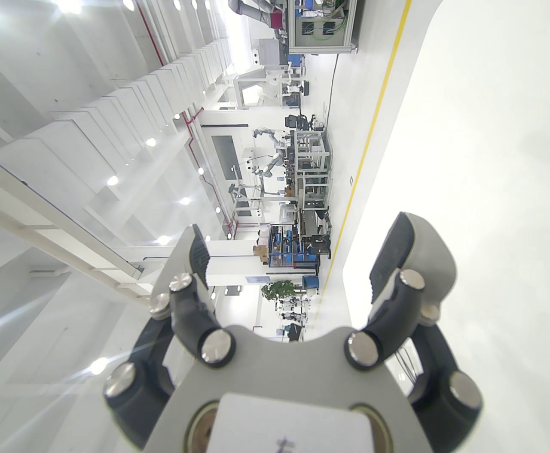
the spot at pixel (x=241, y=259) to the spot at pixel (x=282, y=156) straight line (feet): 11.3
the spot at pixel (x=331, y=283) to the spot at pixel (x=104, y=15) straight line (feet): 20.4
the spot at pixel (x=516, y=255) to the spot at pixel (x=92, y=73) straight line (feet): 15.7
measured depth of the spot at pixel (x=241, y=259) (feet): 19.7
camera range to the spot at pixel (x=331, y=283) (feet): 14.0
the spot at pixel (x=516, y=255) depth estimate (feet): 0.7
